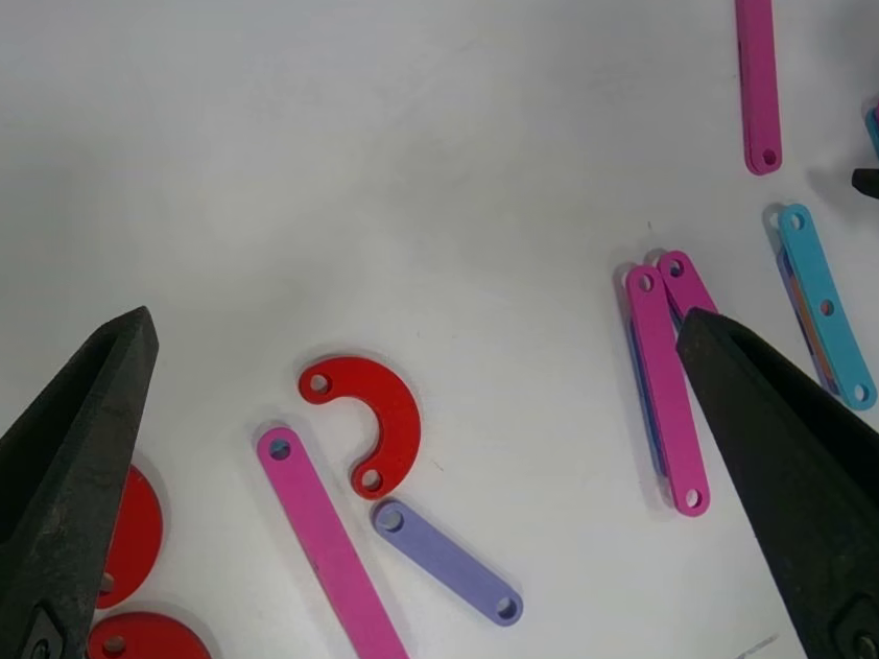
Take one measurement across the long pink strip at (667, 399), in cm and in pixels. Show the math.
True size ≈ 13.0 cm
Endpoints: (639, 266), (693, 516)
Size in pixels = √((693 − 639)² + (516 − 266)²) = 256 px
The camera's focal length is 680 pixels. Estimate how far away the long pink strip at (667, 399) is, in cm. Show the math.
Distance from the camera = focal length × true size ÷ size in pixels = 680 × 13.0 ÷ 256 = 34.5 cm
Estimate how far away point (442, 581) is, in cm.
31.7
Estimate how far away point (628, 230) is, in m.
0.354
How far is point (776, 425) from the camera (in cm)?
9.5
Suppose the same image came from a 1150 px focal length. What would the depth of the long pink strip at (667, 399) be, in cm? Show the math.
Distance from the camera = focal length × true size ÷ size in pixels = 1150 × 13.0 ÷ 256 = 58.4 cm
